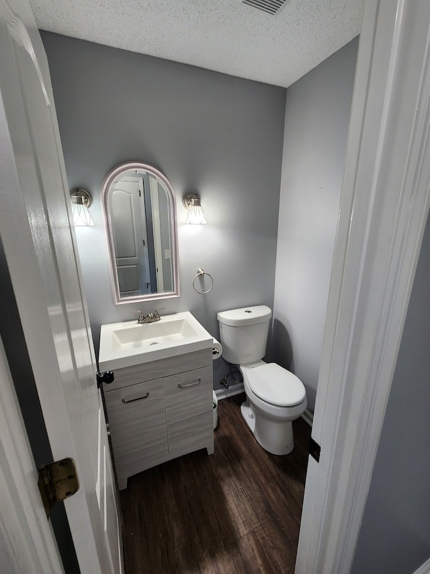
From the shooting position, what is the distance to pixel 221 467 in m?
1.53

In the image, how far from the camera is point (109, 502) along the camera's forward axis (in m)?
0.84

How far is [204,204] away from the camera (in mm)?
1684

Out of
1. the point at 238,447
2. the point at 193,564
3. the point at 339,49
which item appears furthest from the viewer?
the point at 238,447

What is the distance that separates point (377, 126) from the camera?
1.50ft

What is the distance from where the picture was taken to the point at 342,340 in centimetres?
57

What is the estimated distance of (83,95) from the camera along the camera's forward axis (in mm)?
1297

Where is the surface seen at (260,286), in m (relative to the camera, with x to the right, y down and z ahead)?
(0.38, -0.01, 2.04)

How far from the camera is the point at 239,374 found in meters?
2.13

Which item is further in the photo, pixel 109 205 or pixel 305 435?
pixel 305 435

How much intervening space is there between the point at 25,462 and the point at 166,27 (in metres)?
1.71

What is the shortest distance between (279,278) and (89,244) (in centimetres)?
143

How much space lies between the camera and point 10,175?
28cm

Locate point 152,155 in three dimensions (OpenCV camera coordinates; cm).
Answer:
(-38, -81, 150)

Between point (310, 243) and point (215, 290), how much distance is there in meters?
0.76

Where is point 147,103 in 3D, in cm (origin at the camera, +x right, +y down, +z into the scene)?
(-39, -107, 142)

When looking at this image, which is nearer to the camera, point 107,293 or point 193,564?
point 193,564

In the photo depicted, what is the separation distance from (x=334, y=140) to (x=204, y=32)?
0.88 meters

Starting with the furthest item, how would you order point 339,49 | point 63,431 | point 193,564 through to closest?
1. point 339,49
2. point 193,564
3. point 63,431

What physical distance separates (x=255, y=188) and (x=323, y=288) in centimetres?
88

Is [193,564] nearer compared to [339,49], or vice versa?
[193,564]

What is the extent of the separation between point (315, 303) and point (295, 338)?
38 cm

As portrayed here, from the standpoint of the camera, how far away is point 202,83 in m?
1.51
